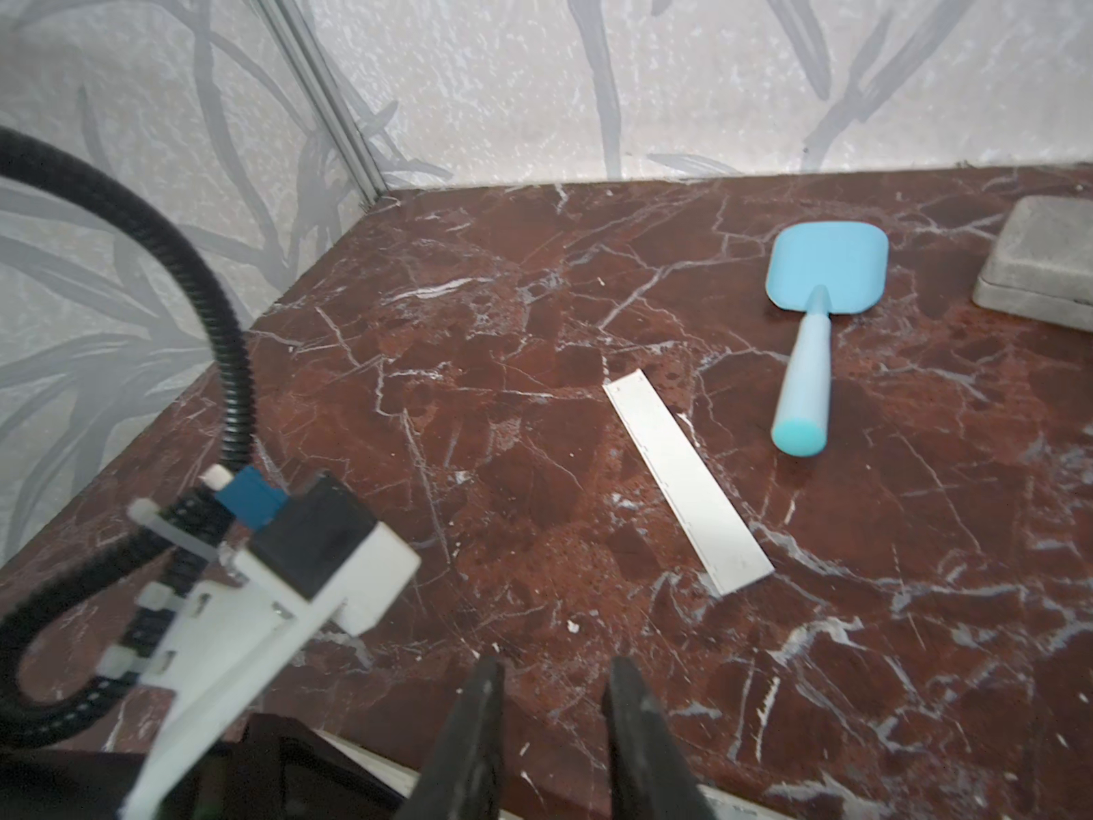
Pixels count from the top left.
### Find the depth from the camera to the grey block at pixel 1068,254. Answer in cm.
25.1 cm.

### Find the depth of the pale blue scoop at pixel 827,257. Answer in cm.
32.6 cm.

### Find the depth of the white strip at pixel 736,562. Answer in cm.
23.4 cm.

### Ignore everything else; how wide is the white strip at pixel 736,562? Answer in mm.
29 mm.

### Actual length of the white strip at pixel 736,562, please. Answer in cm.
14.7 cm.

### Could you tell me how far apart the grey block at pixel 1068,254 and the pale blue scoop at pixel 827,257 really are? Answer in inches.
4.6 in.

